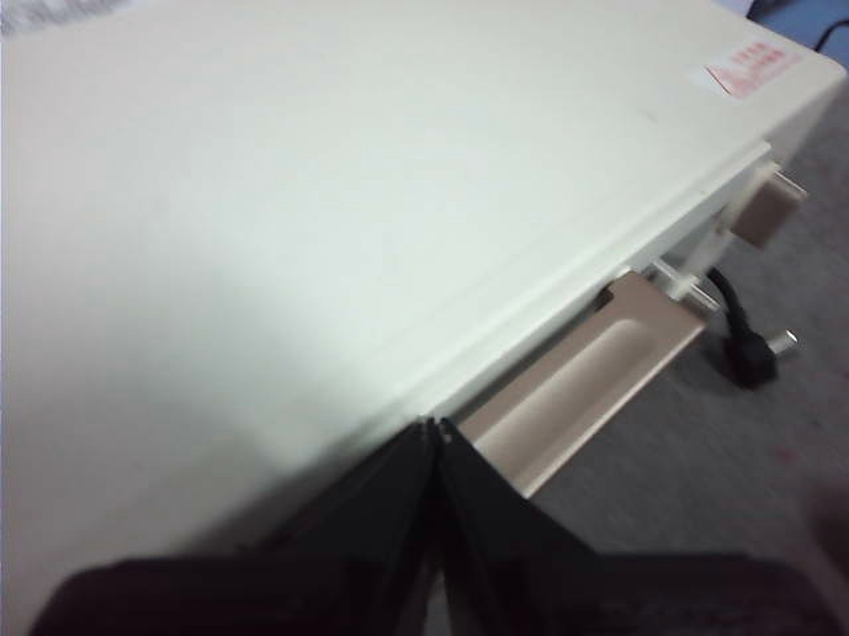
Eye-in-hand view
how much do i slide the jaws over and up or down so they're lined up on the cream-white oven seen at column 332, row 200
Write numbers in words.
left thirty millimetres / up forty-three millimetres
Quick one: fingertip distance to the beige handle seen at column 584, row 392? Write numbers in words.
forty-eight millimetres
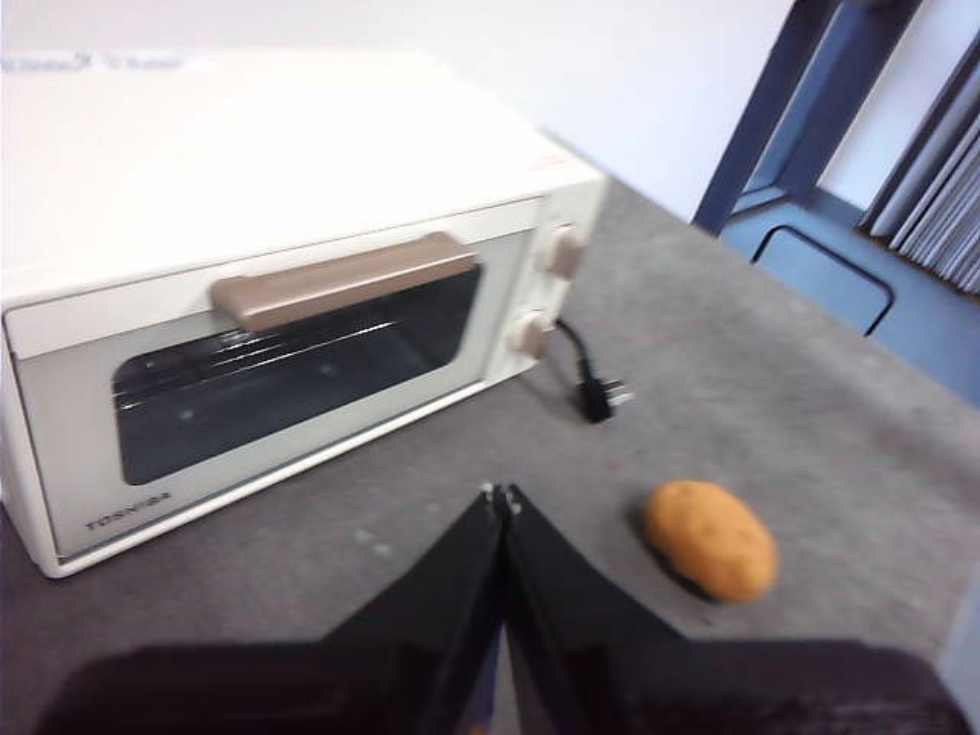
how much do i slide the jaws over and up or down so they're lined up on the orange-brown potato seen at column 708, row 536
Write numbers in words.
right one hundred thirty-six millimetres / down one hundred ninety-five millimetres
Quick one: fingertip distance to the cream-white Toshiba oven seen at column 277, row 268? Write numbers in words.
two hundred thirty-one millimetres
